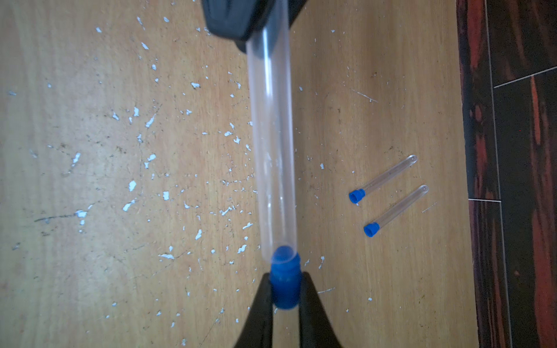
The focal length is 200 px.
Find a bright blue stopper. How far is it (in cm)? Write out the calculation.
Position in the image: (284, 289)
Edge pixels: (285, 245), (285, 309)
Size in pixels = 309 - 245 = 64 px
True size ~ 2.7 cm
Depth = focal length * true size / size in pixels = 200 * 2.7 / 64 = 8.4 cm
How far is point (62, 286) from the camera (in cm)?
16.2
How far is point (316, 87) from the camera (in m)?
0.276
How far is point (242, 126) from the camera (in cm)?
23.1
